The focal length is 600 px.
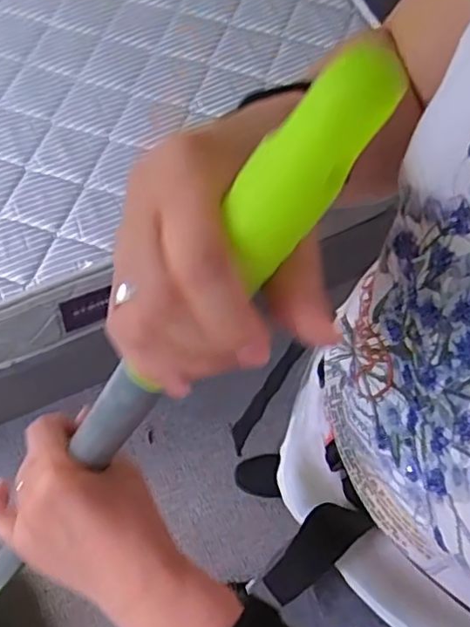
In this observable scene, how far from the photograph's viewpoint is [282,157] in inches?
7.11

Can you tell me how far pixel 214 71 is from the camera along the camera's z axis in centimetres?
118.8

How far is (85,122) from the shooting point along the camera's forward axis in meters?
1.099

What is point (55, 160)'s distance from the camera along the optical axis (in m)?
1.046

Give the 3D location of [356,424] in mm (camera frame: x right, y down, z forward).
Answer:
(63, 63, 335)

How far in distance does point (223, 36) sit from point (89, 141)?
1.146 feet

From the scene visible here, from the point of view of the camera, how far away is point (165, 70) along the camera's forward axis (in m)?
1.175

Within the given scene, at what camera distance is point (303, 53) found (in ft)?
4.109

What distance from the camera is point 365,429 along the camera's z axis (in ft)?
1.077

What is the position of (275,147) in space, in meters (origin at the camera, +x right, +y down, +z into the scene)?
(0.009, -0.045, 0.183)

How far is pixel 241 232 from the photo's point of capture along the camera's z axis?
192 millimetres

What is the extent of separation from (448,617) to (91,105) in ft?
3.320

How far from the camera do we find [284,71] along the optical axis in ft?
4.016

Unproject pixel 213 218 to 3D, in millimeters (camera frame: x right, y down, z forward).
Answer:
(-8, -28, 193)
